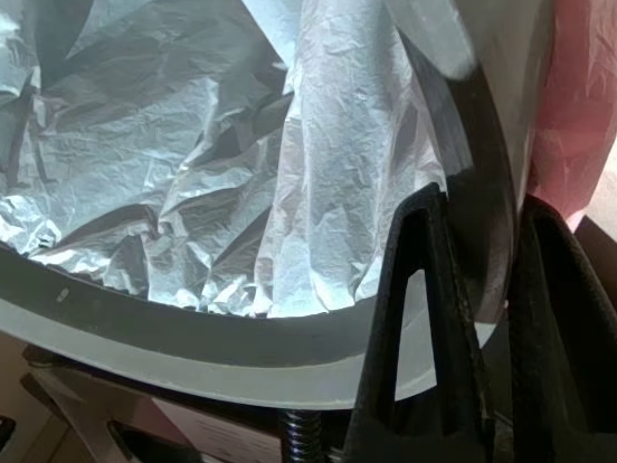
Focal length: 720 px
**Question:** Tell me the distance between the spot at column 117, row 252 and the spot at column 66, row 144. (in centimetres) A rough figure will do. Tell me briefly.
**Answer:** The distance is about 3 centimeters.

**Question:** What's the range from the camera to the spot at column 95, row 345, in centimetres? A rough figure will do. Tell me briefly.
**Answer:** About 22 centimeters.

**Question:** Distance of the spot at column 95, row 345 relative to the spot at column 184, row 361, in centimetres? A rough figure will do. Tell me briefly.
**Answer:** Just about 3 centimeters.

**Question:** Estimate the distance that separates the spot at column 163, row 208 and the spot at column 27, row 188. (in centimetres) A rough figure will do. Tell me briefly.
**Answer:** They're about 4 centimeters apart.

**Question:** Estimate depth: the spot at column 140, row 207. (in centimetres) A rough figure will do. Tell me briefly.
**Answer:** 22 centimeters.

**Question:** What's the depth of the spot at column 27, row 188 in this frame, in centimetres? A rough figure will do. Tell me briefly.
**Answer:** It's 23 centimeters away.

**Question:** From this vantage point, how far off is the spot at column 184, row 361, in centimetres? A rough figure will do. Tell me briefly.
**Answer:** Maybe 21 centimeters.

